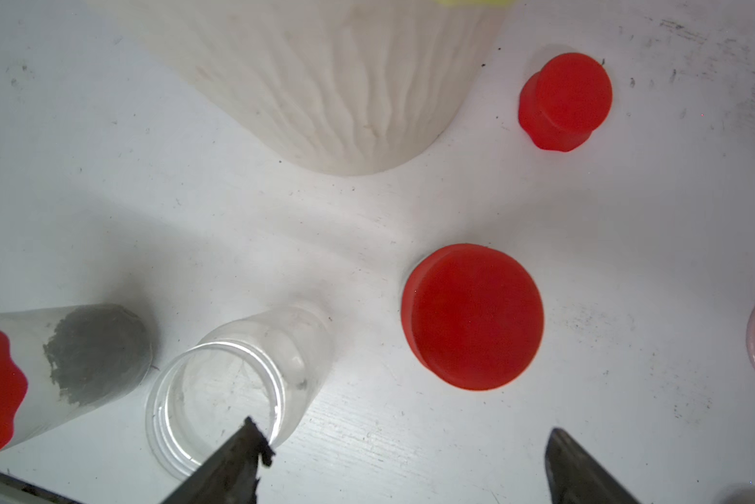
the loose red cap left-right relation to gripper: right
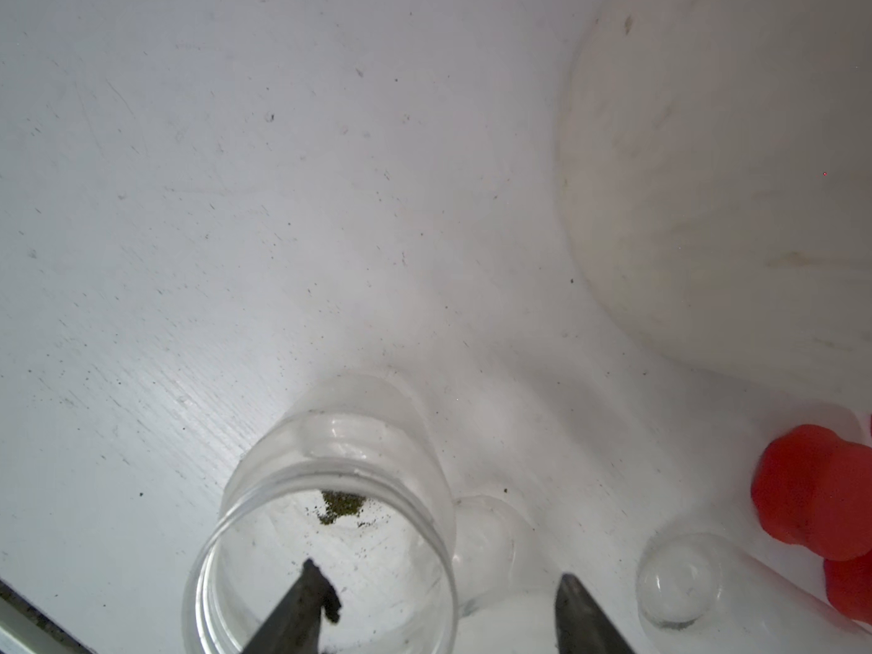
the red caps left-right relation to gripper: right
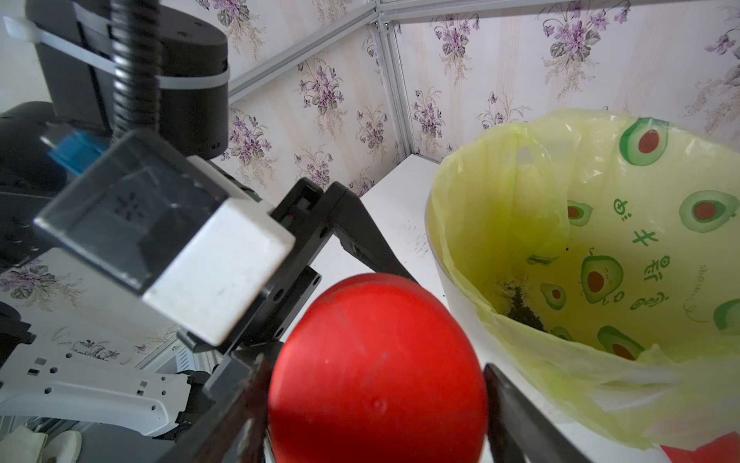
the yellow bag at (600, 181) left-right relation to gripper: right
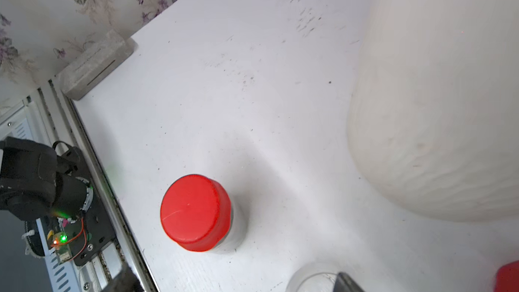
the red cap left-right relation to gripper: left
